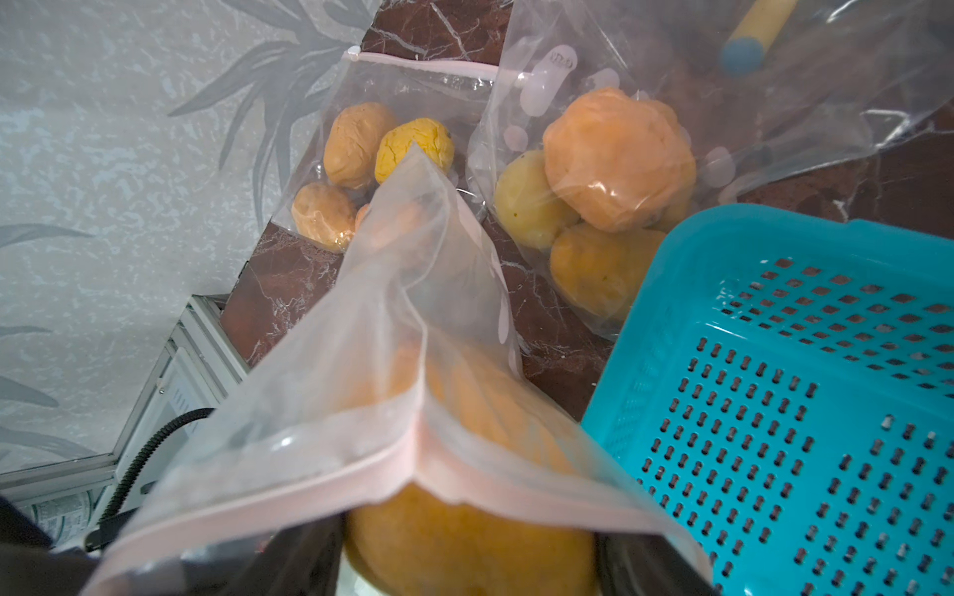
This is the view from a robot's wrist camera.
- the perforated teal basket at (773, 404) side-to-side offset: right 7.9 inches
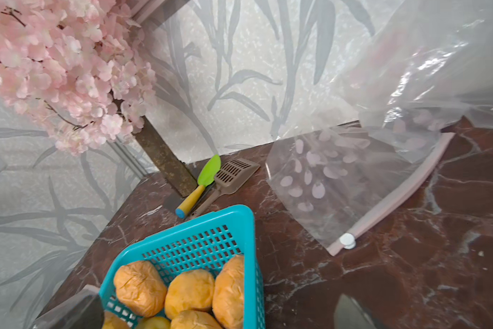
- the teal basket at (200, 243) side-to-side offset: left 1.1 inches
